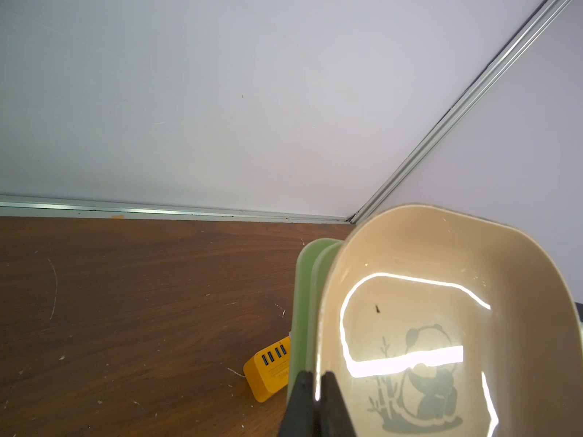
Q1. If I'm looking through this camera, how far away is pixel (x=239, y=83), in millimetres?
A1. 342 mm from the camera.

Q2. If I'm looking through this camera, how far away is pixel (x=218, y=42), in millimetres?
A2. 300 mm from the camera.

Q3. If I'm looking through this camera, how far away is pixel (x=429, y=133), in millimetres?
A3. 646 mm from the camera.

Q4. If I'm looking through this camera, how far away is pixel (x=465, y=304), in millimetres?
A4. 134 mm from the camera.

Q5. If I'm looking through this camera, how far away is pixel (x=401, y=408), in millimetres?
A5. 108 mm from the camera.

Q6. If I'm looking through this camera, how far away is pixel (x=344, y=254), in millimetres?
A6. 105 mm from the camera.

Q7. Pixel (x=49, y=230) is how far from the camera, in millimetres?
A7. It's roughly 310 mm from the lens.

